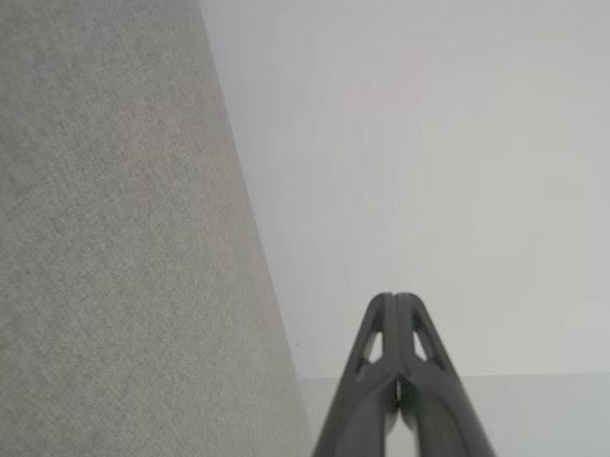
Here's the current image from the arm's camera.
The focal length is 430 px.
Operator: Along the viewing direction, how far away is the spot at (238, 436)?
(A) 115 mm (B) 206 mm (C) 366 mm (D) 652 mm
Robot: (C) 366 mm
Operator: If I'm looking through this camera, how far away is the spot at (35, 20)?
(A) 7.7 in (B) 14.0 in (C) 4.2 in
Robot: (A) 7.7 in
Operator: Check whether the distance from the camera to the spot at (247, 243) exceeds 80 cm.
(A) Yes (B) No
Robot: (B) No
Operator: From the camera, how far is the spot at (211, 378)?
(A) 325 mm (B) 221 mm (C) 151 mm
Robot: (A) 325 mm
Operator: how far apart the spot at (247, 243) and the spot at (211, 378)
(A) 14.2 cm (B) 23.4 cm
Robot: (A) 14.2 cm
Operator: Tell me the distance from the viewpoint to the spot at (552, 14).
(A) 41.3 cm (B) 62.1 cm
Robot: (A) 41.3 cm
